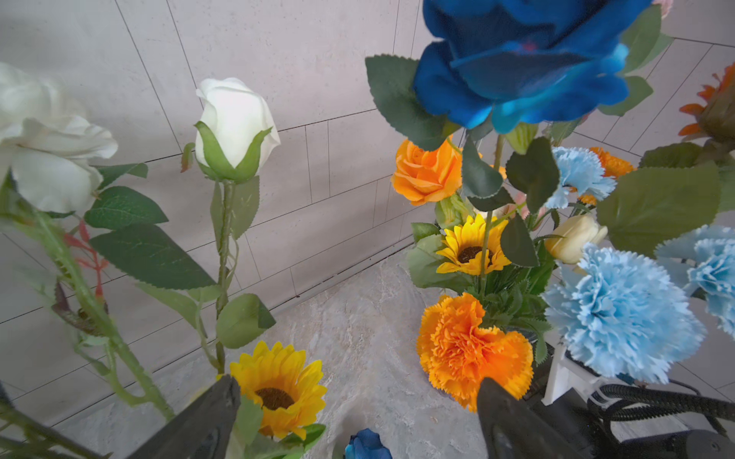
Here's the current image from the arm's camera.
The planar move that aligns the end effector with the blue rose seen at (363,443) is 0.3 inches right and 11.7 inches down.
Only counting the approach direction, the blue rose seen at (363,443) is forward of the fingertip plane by 5.1 inches.
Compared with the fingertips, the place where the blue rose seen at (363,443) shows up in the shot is lower.
